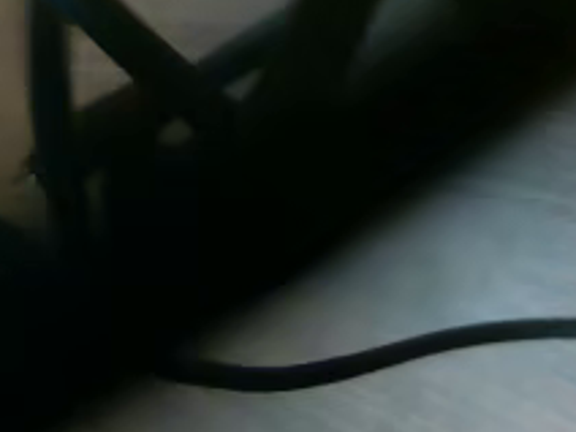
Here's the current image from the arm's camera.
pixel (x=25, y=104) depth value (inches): 21.9
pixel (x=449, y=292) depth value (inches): 13.2
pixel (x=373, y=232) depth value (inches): 14.2
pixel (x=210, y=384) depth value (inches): 15.6
